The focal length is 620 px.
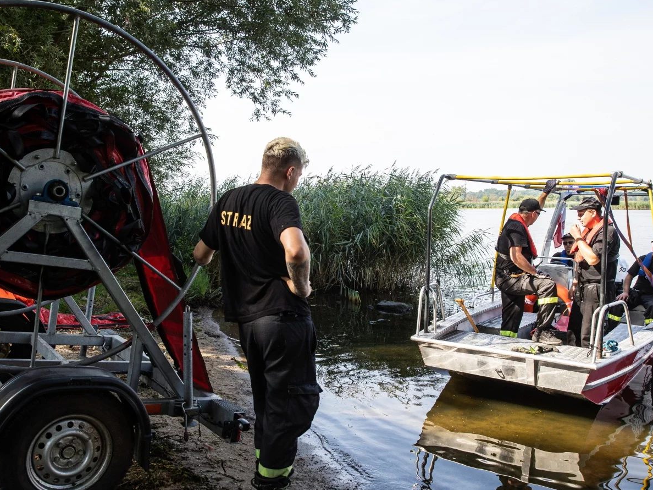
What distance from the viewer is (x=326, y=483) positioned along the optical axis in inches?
188

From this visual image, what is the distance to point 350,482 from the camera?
4897 millimetres

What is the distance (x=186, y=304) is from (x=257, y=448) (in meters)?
1.10

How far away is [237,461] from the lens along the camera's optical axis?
15.5 feet

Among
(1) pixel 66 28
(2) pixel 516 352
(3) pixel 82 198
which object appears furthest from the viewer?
(1) pixel 66 28

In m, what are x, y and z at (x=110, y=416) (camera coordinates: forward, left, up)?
(3.43, 1.22, -0.97)

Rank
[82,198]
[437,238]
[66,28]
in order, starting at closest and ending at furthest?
1. [82,198]
2. [66,28]
3. [437,238]

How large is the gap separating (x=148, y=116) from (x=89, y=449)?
11.2m

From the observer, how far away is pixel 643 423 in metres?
7.31

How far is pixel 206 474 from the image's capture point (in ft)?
14.0

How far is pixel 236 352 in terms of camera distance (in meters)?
9.28

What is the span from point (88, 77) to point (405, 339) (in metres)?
7.77

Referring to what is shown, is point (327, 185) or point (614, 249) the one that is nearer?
point (614, 249)

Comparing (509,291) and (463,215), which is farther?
(463,215)

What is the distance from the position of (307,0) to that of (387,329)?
7.09 metres

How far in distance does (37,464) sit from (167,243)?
1.61 m

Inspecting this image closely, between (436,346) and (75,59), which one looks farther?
(75,59)

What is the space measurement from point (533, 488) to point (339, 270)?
9.96m

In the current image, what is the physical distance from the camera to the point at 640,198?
11587mm

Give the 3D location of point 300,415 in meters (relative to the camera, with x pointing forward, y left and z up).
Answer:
(3.53, 0.15, -0.98)

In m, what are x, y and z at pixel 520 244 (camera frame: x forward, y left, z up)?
(7.91, -2.46, 0.00)

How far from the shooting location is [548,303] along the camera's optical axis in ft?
25.7

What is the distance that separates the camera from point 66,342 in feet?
16.0
